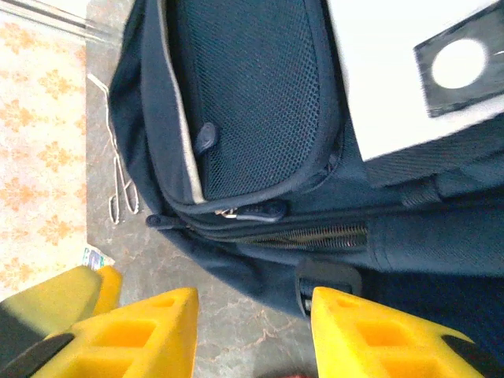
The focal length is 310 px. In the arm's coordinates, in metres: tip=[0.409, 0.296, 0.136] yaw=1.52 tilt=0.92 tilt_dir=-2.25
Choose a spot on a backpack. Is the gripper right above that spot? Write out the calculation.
Backpack: at (235, 129)
Where the gripper would land: (357, 269)
Gap right in the picture ≈ -0.062 m
Gap up in the picture ≈ 0.070 m
Picture right, in the arm's axes = (cos(yaw), sin(yaw)) = (cos(1.52), sin(1.52)) = (0.051, 0.999)
Picture up, in the arm's axes = (-sin(yaw), cos(yaw)) = (-0.999, 0.051)
Move = gap right · picture right + gap up · picture up = -0.062 · (0.051, 0.999) + 0.070 · (-0.999, 0.051) = (-0.073, -0.058) m
Target = tip + move = (0.409, 0.296) + (-0.073, -0.058) = (0.336, 0.238) m
Length of the move = √((-0.073)² + (-0.058)²) = 0.093 m
Lined up (within 0.02 m)? 0.093 ≥ 0.02, so no
